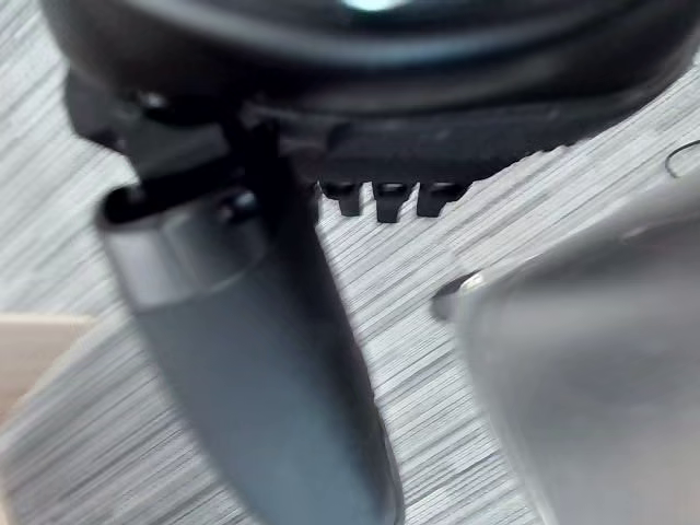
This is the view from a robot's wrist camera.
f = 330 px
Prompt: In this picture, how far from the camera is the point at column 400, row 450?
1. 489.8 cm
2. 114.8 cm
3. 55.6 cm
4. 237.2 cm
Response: 3

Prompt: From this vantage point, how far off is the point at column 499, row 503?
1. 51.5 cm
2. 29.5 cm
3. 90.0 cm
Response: 1

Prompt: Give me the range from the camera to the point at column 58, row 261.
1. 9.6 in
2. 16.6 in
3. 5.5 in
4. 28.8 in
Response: 4

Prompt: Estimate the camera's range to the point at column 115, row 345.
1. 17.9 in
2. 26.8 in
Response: 2

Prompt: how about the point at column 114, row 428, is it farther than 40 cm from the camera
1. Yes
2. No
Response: 1

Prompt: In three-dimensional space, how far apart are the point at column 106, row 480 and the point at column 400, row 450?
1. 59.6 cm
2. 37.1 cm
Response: 1

